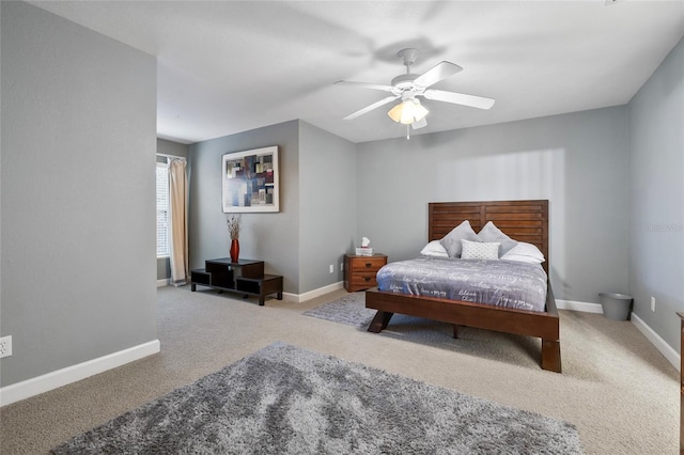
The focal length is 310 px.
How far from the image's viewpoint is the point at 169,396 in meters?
1.91

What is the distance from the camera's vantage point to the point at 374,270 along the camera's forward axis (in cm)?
484

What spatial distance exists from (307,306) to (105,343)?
7.23 feet

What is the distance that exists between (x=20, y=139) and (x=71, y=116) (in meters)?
0.33

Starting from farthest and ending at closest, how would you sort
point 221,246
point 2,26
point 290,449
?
point 221,246 → point 2,26 → point 290,449

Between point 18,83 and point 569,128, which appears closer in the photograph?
point 18,83

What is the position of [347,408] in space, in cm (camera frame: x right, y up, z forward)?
(3, -106, 179)

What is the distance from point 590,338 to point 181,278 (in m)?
5.67

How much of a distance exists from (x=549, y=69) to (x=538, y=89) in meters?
0.44

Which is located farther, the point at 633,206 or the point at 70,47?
the point at 633,206

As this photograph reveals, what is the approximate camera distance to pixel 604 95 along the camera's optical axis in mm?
3398

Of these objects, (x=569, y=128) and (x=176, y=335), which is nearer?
(x=176, y=335)

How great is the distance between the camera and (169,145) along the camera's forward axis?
5.35 metres

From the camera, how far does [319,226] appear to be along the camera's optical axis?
4.66 meters

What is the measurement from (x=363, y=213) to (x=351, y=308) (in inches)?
81.2

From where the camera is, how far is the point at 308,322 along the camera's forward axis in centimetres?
340

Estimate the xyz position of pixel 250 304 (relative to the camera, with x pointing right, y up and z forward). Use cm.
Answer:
(-122, -104, 410)

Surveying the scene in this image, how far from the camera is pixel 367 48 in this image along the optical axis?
2469mm

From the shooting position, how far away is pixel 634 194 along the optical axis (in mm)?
3408

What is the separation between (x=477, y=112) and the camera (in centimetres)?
393

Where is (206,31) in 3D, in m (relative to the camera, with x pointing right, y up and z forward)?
(-1.00, 1.45, 2.27)

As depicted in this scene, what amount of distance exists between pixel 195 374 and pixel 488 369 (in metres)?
2.18

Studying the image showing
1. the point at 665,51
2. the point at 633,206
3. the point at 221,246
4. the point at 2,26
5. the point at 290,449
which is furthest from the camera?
the point at 221,246
